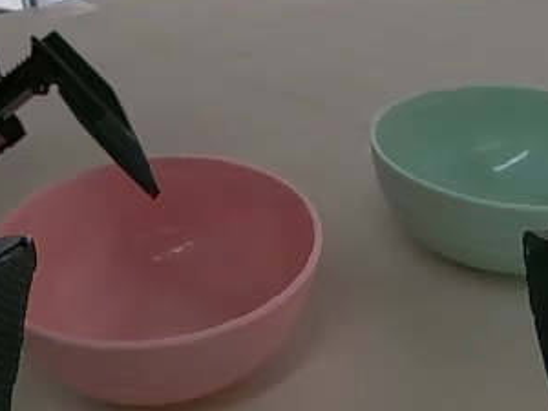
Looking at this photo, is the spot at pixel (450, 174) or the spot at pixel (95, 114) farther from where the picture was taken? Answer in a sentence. The spot at pixel (450, 174) is further.
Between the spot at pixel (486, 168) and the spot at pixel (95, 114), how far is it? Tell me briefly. About 21.5 centimetres, straight-line.
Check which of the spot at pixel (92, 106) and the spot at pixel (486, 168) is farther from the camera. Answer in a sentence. The spot at pixel (486, 168) is farther.
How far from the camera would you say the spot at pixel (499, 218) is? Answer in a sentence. That's 29.6 centimetres.
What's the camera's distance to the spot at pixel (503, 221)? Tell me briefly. Around 29.7 centimetres.
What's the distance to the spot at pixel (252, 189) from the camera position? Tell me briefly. Around 32.6 centimetres.
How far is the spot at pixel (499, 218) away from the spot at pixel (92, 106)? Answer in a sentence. I get 16.7 centimetres.
